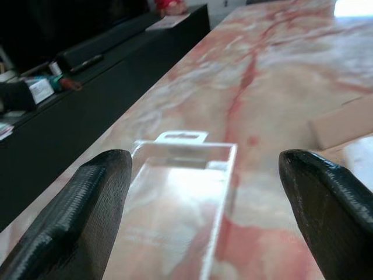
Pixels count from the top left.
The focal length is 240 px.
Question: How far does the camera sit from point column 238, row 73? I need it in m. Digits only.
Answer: 0.35

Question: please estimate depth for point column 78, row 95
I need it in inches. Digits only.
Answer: 36

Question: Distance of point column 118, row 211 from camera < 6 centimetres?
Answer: No

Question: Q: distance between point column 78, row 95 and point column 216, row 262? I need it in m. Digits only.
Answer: 0.91

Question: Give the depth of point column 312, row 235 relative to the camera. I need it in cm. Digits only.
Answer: 8

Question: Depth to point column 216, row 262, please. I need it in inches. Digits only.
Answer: 6

